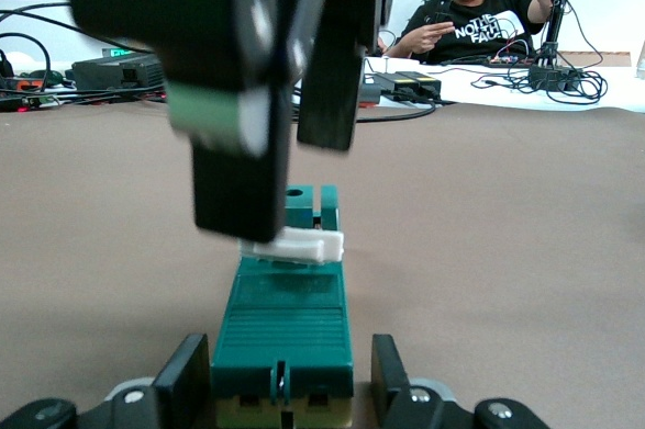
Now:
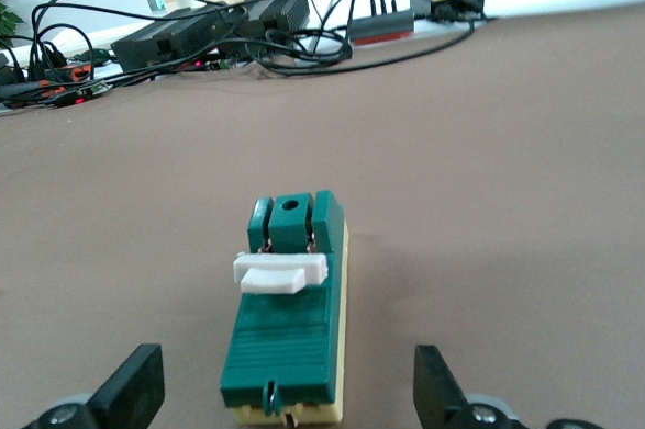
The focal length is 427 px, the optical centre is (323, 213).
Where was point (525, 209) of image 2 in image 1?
[513, 242]
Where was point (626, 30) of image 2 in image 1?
[566, 126]
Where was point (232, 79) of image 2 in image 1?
hidden
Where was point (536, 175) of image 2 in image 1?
[516, 217]
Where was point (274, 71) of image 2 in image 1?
hidden
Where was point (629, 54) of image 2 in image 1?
[573, 142]
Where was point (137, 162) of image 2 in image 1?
[90, 167]
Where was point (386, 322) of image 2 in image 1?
[389, 329]
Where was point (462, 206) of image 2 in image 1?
[450, 235]
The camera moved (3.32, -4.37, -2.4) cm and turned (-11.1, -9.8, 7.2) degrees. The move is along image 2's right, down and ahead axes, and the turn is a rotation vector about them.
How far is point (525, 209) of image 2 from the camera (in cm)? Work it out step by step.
Same point in image 1: (513, 242)
Lens distortion: small
With the camera's turn undone = (513, 242) rotated by (11.1, 9.8, -7.2) degrees = (609, 126)
Disparity in x = 609 − 525 = 84 px
Pixels from centre = 609 − 323 = 286 px
Depth = (focal length × move right − pixels from centre × move ahead) / disparity = (427 × 3.32 − 286 × (-2.4)) / 84 = (1417.64 − (-686.4)) / 84 = 2104.04 / 84 = 25.0 cm
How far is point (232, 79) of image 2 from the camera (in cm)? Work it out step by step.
Same point in image 1: hidden, so can't triangulate
Estimated depth ≈ 58.7 cm
